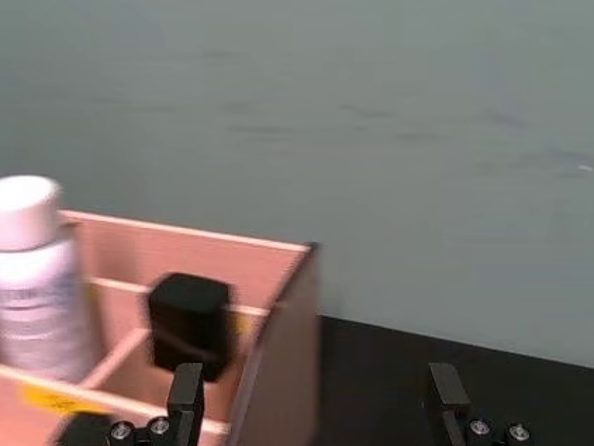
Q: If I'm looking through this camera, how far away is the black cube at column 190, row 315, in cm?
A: 24.5 cm
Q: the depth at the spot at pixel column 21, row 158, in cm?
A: 55.0 cm
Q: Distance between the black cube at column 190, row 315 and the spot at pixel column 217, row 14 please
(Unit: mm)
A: 269 mm
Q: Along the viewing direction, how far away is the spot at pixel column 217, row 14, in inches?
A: 16.6 in
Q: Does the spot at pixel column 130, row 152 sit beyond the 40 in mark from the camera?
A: no
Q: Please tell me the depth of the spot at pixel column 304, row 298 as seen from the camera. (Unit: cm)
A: 30.3 cm
